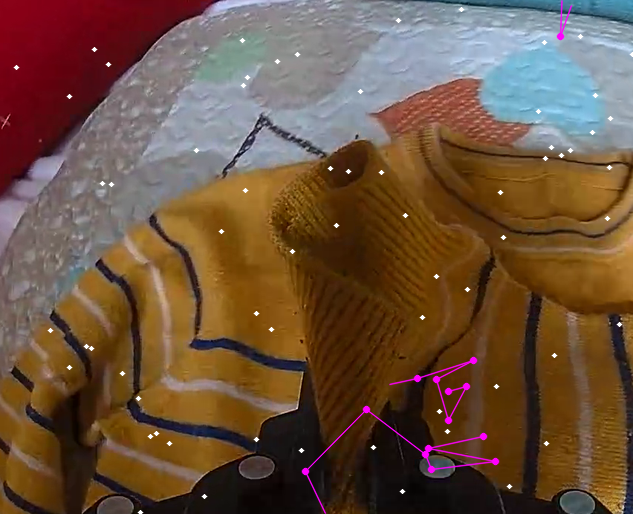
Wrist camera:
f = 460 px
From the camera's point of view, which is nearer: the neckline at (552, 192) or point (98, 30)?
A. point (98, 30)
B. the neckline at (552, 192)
B. the neckline at (552, 192)
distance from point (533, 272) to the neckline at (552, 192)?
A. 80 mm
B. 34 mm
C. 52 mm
C. 52 mm
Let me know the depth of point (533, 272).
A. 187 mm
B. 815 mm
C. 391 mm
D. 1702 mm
A. 187 mm
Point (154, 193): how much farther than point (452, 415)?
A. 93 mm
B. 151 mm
B. 151 mm
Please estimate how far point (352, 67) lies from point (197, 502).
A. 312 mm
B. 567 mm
A. 312 mm
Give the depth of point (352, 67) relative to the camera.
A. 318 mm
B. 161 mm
A. 318 mm
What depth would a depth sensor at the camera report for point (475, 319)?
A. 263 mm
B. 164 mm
B. 164 mm
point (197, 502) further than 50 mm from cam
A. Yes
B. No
A. Yes
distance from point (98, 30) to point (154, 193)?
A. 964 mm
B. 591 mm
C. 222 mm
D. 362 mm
C. 222 mm
